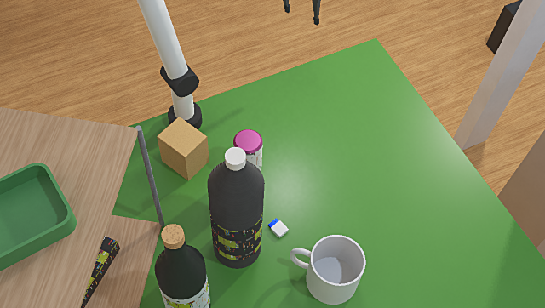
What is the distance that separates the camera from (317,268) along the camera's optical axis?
1133mm

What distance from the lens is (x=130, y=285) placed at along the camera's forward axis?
1.099 m

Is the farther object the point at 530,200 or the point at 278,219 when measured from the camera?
the point at 530,200

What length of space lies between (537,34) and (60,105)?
5.601 ft

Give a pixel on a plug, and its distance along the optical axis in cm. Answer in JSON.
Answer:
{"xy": [278, 228], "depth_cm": 116.7}

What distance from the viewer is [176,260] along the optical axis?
0.871 m

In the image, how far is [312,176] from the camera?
1243 millimetres

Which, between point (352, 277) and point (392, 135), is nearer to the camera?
point (352, 277)

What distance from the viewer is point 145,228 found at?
1160 millimetres

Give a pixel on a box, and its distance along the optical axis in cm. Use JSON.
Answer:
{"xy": [183, 148], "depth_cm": 116.2}

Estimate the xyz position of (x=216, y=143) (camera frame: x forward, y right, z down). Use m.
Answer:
(1.277, -0.114, -0.022)

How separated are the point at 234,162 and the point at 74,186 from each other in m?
0.224

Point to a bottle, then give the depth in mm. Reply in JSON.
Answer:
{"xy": [182, 280], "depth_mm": 899}

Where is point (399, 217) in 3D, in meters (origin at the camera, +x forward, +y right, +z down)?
(1.201, 0.242, 0.121)

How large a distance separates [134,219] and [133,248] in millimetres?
58

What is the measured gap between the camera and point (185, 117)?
4.121 ft

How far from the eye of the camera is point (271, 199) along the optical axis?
47.68 inches

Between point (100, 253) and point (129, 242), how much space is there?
0.214 ft

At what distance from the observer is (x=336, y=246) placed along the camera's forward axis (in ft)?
3.628
